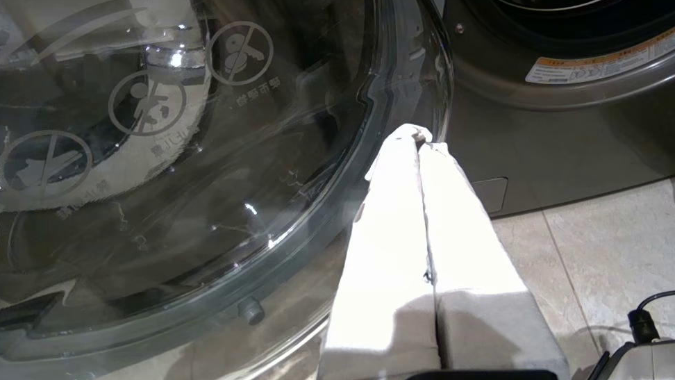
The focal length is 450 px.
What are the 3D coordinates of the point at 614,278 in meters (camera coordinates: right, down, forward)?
(0.491, 0.159, 0.770)

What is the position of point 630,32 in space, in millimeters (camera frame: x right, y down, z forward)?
(408, -220, 590)

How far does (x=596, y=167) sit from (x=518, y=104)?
26.1 centimetres

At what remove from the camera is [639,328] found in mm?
519

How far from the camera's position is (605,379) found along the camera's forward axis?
0.47 meters

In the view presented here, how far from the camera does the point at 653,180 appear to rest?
83.0 centimetres

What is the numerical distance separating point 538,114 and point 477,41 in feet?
0.52

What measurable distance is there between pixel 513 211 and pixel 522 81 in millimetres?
316

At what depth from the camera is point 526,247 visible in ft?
2.74

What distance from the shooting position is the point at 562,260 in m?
0.81

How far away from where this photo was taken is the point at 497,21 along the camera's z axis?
1.809 ft

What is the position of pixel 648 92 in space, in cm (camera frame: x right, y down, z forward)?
(45.8, -14.3, 62.6)

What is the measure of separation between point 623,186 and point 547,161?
22.5 cm

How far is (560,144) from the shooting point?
2.298 feet

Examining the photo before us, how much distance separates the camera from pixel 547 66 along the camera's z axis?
0.61 meters

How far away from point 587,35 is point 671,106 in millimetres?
203

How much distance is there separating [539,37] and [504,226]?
399mm

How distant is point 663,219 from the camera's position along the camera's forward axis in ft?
2.66
